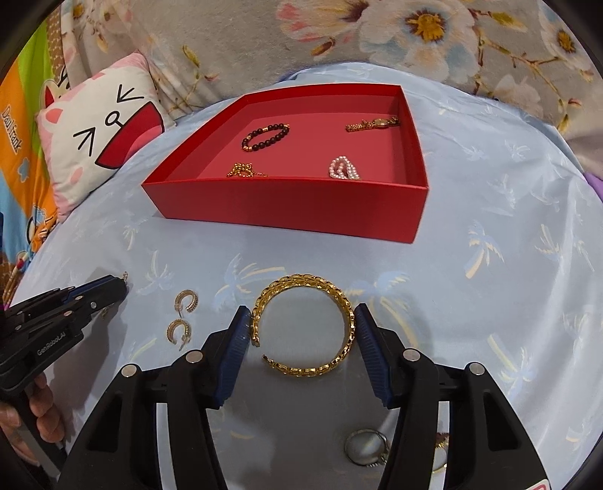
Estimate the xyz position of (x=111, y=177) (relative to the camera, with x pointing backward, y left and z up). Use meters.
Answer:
(-0.372, 0.430, 0.170)

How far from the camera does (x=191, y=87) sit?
1.365 ft

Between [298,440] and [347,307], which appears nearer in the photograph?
[298,440]

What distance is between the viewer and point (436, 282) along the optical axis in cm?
12.9

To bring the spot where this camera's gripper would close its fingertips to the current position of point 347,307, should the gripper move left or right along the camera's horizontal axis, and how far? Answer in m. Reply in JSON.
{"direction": "right", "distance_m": 0.023}

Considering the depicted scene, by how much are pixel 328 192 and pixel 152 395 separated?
0.134 m

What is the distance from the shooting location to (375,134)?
24.6cm

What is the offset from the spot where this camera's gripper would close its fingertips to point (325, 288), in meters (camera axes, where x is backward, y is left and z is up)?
(-0.007, -0.012, 0.016)

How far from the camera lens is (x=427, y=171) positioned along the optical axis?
199mm

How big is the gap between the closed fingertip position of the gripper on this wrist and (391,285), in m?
0.055

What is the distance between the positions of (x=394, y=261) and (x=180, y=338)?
0.148 meters

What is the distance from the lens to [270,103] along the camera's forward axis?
0.313m

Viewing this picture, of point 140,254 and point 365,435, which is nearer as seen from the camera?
point 365,435

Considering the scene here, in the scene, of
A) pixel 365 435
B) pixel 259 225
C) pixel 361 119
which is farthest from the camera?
pixel 361 119

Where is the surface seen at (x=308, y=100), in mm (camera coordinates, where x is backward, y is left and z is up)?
(-295, -9, 228)

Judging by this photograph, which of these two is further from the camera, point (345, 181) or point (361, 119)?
point (361, 119)

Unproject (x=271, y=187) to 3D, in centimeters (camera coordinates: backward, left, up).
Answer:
(-14.3, 2.0, 4.2)

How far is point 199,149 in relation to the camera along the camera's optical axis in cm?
24.8

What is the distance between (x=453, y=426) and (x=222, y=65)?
0.602m

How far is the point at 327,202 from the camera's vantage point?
141mm

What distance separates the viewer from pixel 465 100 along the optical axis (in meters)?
0.245

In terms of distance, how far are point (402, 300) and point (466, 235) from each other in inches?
3.21

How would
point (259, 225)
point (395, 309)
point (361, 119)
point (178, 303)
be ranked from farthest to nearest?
1. point (361, 119)
2. point (259, 225)
3. point (178, 303)
4. point (395, 309)

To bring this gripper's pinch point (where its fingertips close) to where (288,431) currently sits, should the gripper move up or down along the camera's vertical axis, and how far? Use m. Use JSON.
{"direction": "down", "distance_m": 0.051}

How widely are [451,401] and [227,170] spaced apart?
28.3 centimetres

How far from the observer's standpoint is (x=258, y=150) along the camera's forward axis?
26.5 centimetres

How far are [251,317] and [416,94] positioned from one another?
378mm
